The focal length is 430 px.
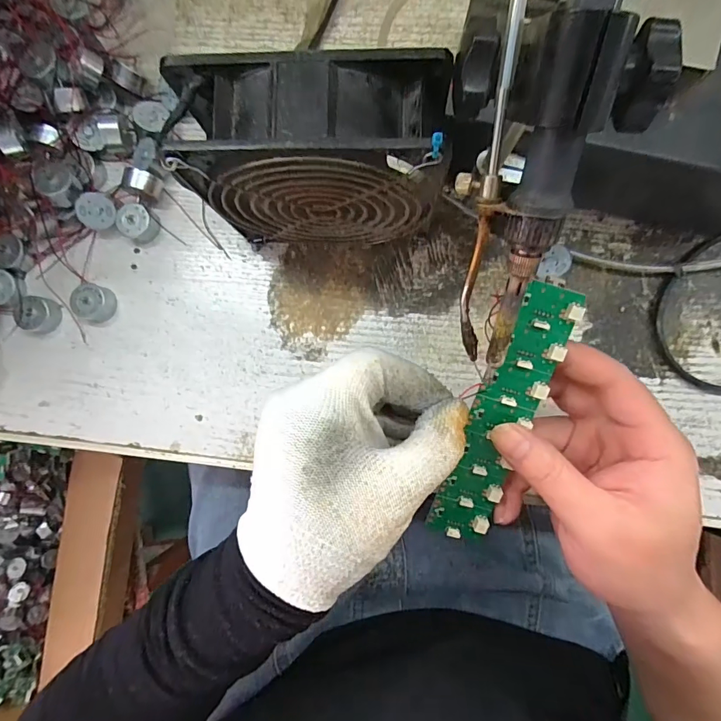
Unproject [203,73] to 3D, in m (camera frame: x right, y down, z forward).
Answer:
(-0.065, -0.120, 0.178)

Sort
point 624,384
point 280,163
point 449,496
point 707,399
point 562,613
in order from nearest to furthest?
point 280,163
point 624,384
point 449,496
point 707,399
point 562,613

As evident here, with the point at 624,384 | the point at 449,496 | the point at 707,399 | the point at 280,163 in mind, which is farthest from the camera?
the point at 707,399

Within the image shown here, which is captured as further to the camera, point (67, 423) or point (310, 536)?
point (67, 423)

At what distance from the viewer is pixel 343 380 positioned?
18.2 cm

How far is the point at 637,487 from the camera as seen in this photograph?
0.193 metres

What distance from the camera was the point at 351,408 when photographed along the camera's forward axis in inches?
7.14

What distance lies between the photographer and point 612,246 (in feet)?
0.911

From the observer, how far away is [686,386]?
0.881 feet

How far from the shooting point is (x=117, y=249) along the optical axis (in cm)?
29.5

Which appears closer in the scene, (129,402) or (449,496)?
(449,496)

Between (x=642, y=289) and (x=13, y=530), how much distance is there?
670mm

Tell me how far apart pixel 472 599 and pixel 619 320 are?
0.265 meters

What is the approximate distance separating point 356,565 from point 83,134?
0.314 m

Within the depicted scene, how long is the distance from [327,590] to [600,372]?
0.157m

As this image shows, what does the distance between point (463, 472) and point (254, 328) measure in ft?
0.533

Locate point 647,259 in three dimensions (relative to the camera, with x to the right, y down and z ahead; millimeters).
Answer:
(185, -65, 276)

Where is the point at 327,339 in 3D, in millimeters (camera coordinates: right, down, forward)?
(-22, -14, 285)

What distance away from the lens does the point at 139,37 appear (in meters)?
0.291

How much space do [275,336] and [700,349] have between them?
0.273m

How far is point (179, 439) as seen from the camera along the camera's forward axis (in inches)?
11.33

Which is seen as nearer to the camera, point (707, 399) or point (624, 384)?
point (624, 384)

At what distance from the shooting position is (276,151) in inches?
6.67
